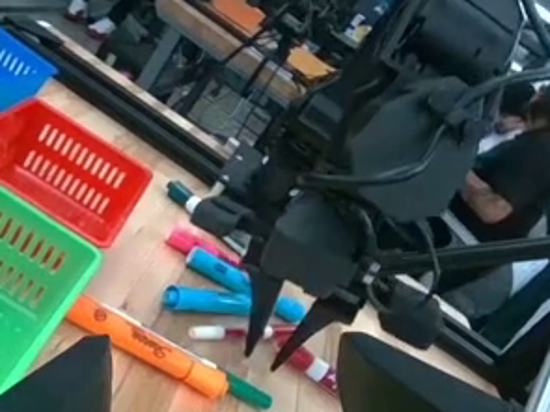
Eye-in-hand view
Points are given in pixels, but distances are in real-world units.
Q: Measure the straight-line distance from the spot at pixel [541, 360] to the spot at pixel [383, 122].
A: around 51.7 cm
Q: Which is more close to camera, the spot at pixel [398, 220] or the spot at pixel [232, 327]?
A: the spot at pixel [398, 220]
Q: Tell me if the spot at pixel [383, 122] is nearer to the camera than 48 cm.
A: yep
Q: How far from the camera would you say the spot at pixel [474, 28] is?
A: around 39.9 cm
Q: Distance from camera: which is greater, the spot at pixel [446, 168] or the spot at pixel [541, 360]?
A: the spot at pixel [541, 360]
